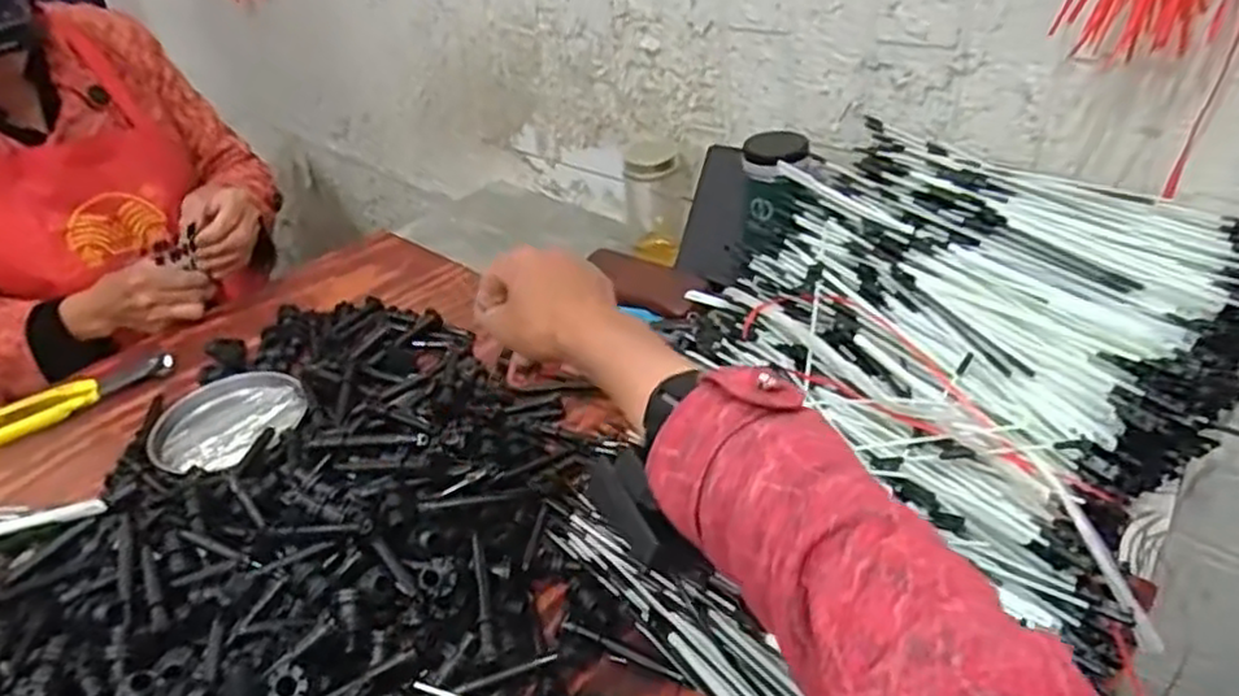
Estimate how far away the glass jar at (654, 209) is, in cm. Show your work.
Opposite edges: (653, 138), (653, 261)
Actual size ≈ 14.0 cm
Apparent size = 261 - 138 = 123 px
Focal length ≈ 780 px
Distance = focal length * actual size / apparent size = 780 * 14.0 / 123 = 88.8 cm
